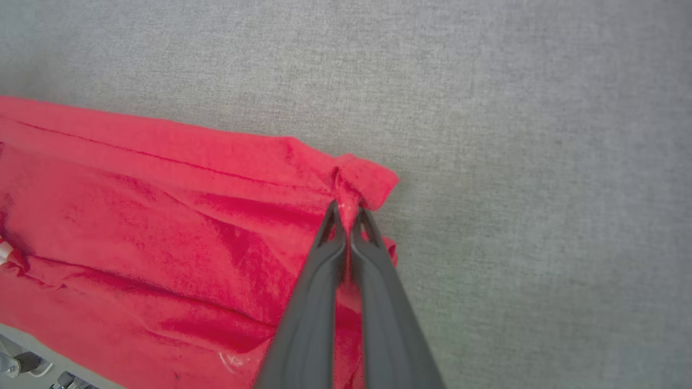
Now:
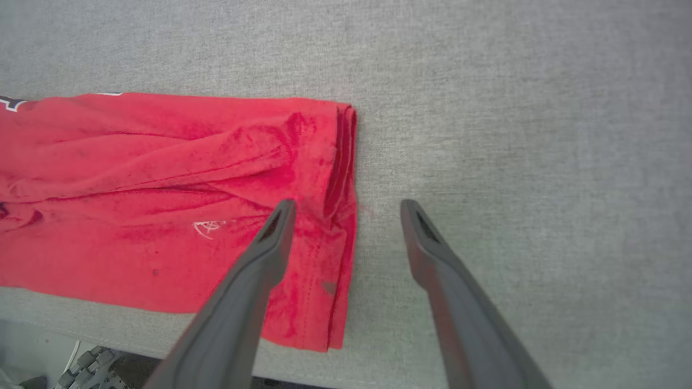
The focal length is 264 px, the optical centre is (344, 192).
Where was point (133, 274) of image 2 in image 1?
[157, 368]
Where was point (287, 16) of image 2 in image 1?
[341, 153]
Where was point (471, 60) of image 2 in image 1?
[522, 250]
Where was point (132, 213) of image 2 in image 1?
[162, 317]
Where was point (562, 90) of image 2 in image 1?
[605, 299]
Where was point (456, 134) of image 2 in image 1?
[494, 321]
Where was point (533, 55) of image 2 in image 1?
[585, 258]
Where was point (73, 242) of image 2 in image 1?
[98, 320]
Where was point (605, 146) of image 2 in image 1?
[631, 360]
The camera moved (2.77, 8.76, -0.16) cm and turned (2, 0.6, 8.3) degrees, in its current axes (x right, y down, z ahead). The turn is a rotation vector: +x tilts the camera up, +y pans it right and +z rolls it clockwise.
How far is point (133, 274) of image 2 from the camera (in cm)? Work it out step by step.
Same point in image 1: (157, 368)
Lens distortion: too large to triangulate
Estimated depth: about 16.5 cm
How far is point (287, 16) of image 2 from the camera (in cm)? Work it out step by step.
Same point in image 1: (341, 153)
Lens distortion: small
Without the rotation = (341, 153) rotated by (-2, -0.6, -8.3) degrees = (333, 163)
Shift in y = 163 - 16 = 147 px
Pixels from centre = 163 - 192 = -29 px
Depth = (focal length * move down - pixels from centre * move ahead) / shift = (264 * 8.76 - (-29) * (-0.16)) / 147 = (2312.64 - 4.64) / 147 = 2308 / 147 = 15.7 cm
